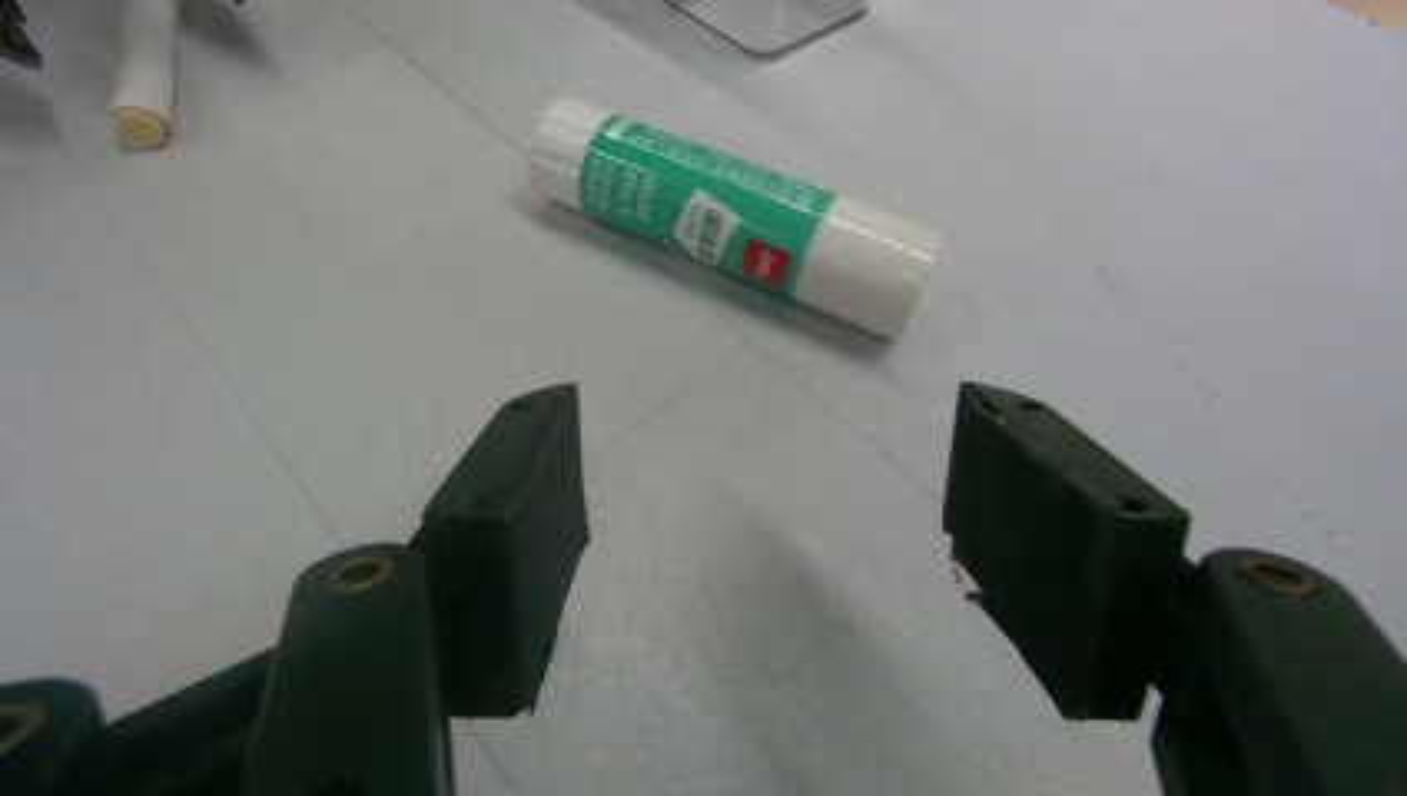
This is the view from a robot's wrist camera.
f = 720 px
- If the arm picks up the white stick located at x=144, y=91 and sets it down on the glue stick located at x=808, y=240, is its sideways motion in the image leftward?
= no
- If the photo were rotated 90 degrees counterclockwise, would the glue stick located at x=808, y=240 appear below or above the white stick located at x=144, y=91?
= above
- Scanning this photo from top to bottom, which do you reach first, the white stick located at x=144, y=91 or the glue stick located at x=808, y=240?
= the white stick
